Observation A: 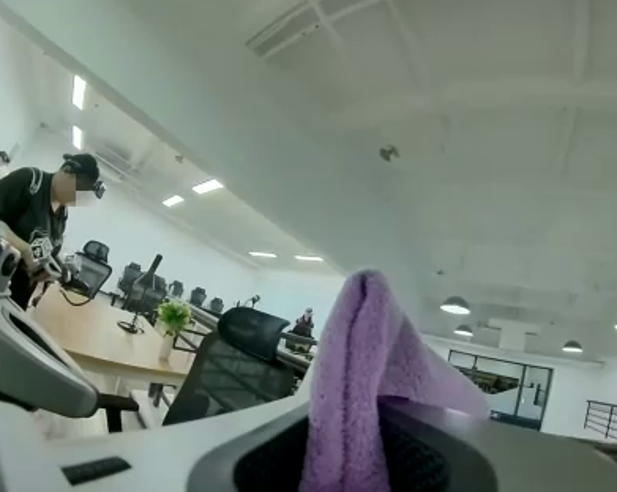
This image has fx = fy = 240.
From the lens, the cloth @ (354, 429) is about 0.07 m away.
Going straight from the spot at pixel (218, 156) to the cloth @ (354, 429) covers 2.38 m.
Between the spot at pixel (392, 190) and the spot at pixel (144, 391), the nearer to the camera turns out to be the spot at pixel (144, 391).
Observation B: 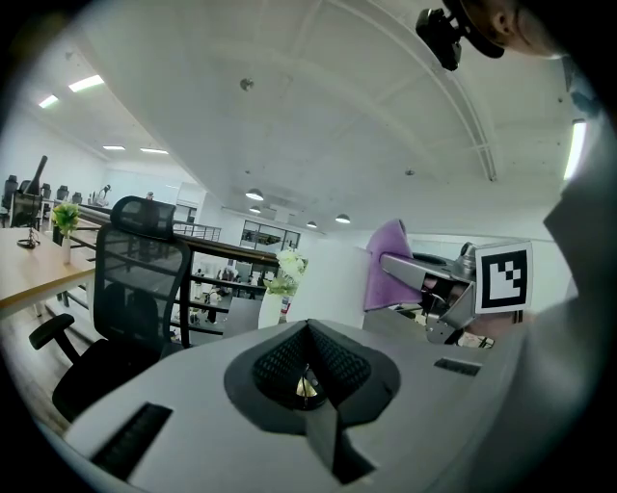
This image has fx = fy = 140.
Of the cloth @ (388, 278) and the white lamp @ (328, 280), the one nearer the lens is the cloth.
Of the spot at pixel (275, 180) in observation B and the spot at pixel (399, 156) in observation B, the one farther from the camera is the spot at pixel (275, 180) in observation B.
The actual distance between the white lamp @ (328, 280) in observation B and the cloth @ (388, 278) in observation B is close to 0.10 m.
